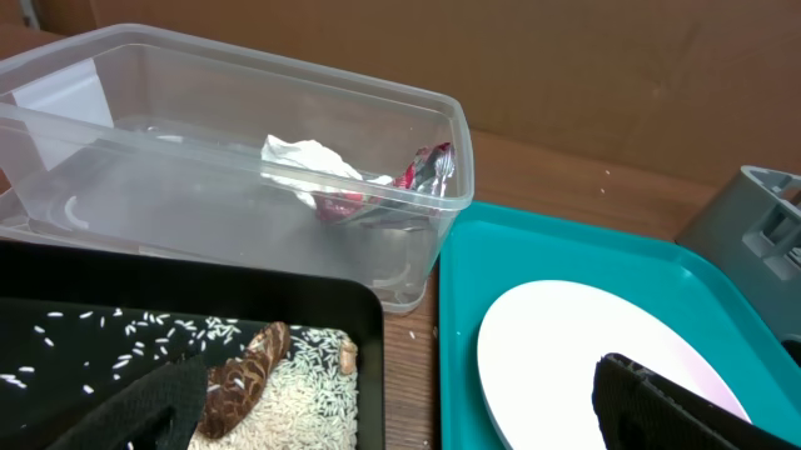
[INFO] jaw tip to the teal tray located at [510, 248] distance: 31.8 cm
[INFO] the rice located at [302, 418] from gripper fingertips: 15.9 cm
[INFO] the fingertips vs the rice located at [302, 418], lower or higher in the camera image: higher
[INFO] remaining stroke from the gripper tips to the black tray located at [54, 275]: 13.1 cm
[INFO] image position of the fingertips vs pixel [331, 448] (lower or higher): higher
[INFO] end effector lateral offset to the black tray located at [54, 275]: 20.6 cm to the left
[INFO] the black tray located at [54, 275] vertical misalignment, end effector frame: 6.0 cm down
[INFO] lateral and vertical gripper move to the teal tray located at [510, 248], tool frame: 10.5 cm to the right / 12.0 cm down
